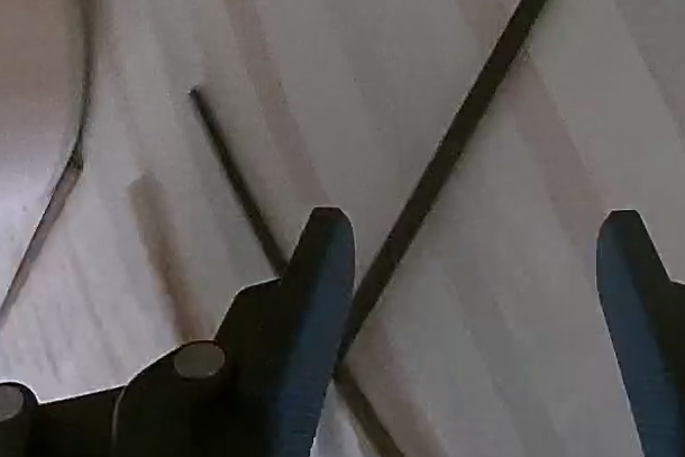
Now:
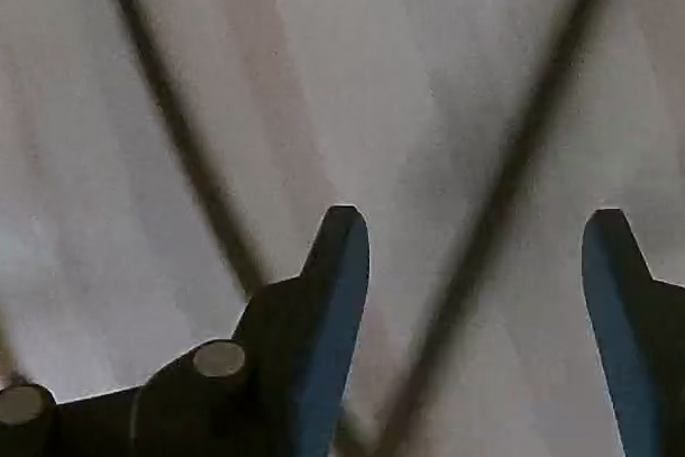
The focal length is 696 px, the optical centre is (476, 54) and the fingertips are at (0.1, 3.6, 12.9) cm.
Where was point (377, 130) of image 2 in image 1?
[376, 211]
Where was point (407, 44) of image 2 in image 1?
[381, 148]
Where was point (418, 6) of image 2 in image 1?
[376, 112]
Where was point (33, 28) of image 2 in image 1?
[162, 170]
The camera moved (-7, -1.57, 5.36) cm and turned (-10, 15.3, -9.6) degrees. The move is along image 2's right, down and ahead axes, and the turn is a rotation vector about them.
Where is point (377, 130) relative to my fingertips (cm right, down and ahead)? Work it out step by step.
In image 1: (376, 211)
Lens distortion: small
Without the rotation = (376, 211) rotated by (10, -15.3, 9.6) degrees = (162, 58)
Shift in x = 162 - 377 = -215 px
Pixels from centre = 162 - 476 = -314 px
Depth = (focal length * move right - pixels from centre * move ahead) / shift = (696 * (-7) - (-314) * 5.36) / (-215) = (-4872 - (-1683.04)) / (-215) = -3188.96 / (-215) = 14.8 cm
Right of the camera = (x - centre x) * depth / focal length = (377 - 476) * 14.8 / 696 = -2.1 cm
Down from the camera = (y - centre y) * depth / focal length = (130 - 54) * 14.8 / 696 = 1.6 cm
Offset = (right, down, depth) - fingertips = (-2.1, 1.6, 14.8) - (0.1, 3.6, 12.9) = (-2.2, -2.0, 1.9) cm
Between the fingers? no
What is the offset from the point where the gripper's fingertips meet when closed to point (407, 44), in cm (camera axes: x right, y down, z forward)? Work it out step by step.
In image 1: (381, 148)
Lens distortion: small
Without the rotation = (381, 148) rotated by (10, -15.3, 9.6) degrees = (176, -6)
Shift in x = 176 - 407 = -231 px
Pixels from centre = 176 - 476 = -300 px
Depth = (focal length * move right - pixels from centre * move ahead) / shift = (696 * (-7) - (-300) * 5.36) / (-231) = (-4872 - (-1608)) / (-231) = -3264 / (-231) = 14.1 cm
Right of the camera = (x - centre x) * depth / focal length = (407 - 476) * 14.1 / 696 = -1.4 cm
Down from the camera = (y - centre y) * depth / focal length = (44 - 54) * 14.1 / 696 = -0.2 cm
Offset = (right, down, depth) - fingertips = (-1.4, -0.2, 14.1) - (0.1, 3.6, 12.9) = (-1.5, -3.8, 1.2) cm
Between the fingers? no
